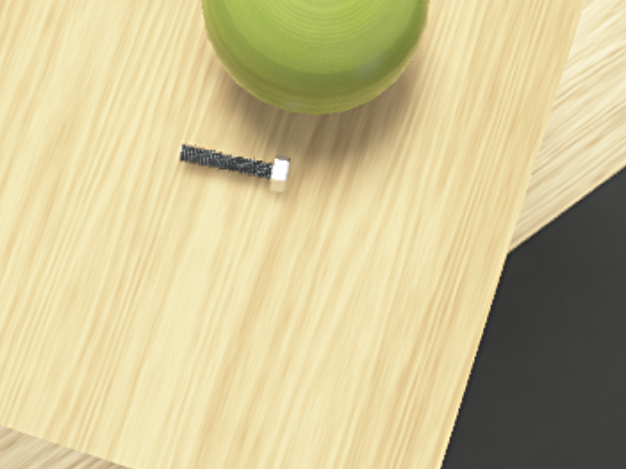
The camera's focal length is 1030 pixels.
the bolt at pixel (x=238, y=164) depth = 295 mm
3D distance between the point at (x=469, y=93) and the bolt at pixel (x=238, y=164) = 73 mm
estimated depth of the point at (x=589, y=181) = 1103 mm
